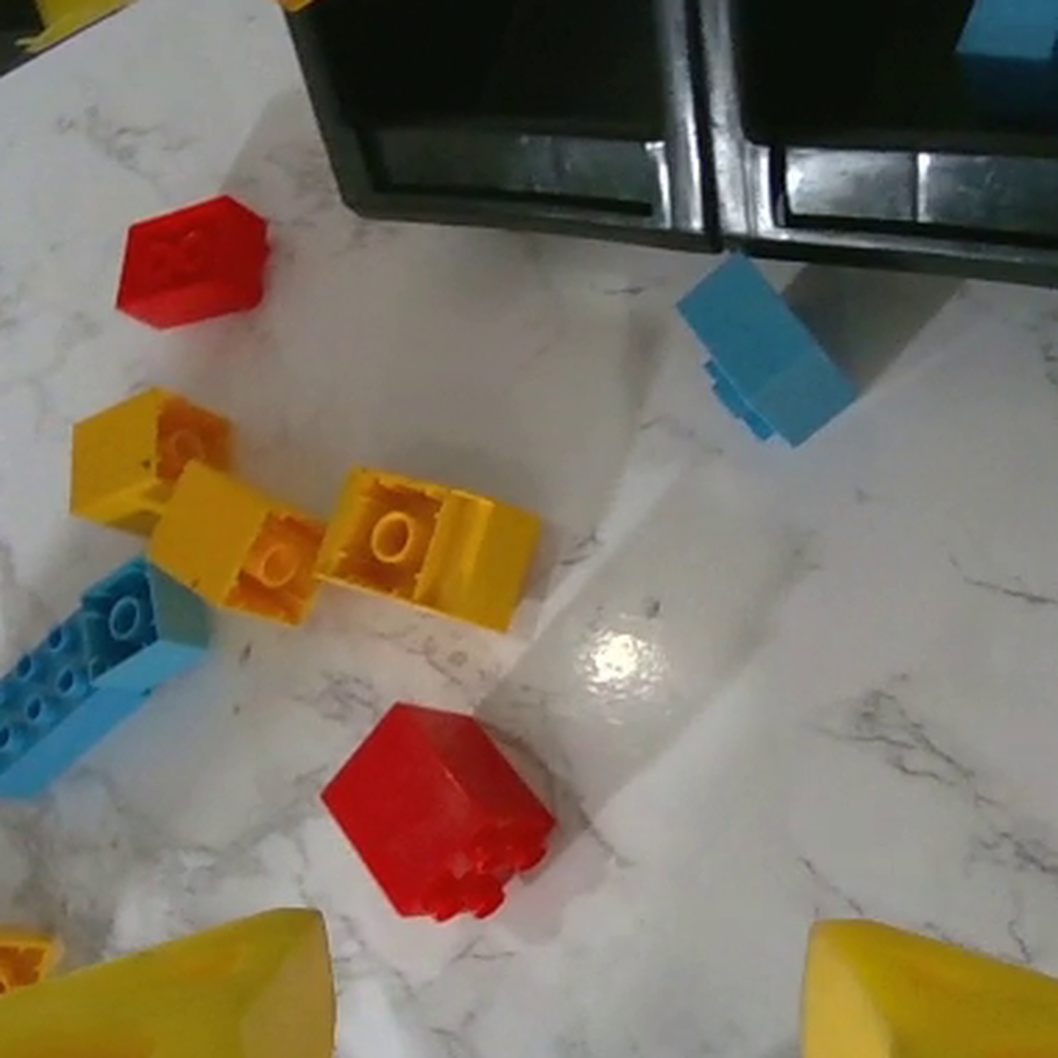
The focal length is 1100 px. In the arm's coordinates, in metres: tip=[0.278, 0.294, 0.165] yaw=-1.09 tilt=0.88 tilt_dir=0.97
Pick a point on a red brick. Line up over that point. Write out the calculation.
Red brick: pixel (438, 811)
Spot straight below the gripper: (947, 940)
Error right in the image: about -0.101 m
Error up in the image: about 0.027 m
Image right, in the arm's axes = (cos(yaw), sin(yaw)) = (cos(-1.09), sin(-1.09)) = (0.462, -0.887)
Image up, in the arm's axes = (-sin(yaw), cos(yaw)) = (0.887, 0.462)
Move = error right * image right + error up * image up = -0.101 * (0.462, -0.887) + 0.027 * (0.887, 0.462) = (-0.023, 0.102) m
New position = tip + move = (0.278, 0.294) + (-0.023, 0.102) = (0.255, 0.396) m
Distance to move = sqrt((-0.023)^2 + 0.102^2) = 0.105 m
Lined up before the move (within 0.02 m)? 0.105 >= 0.02, so no
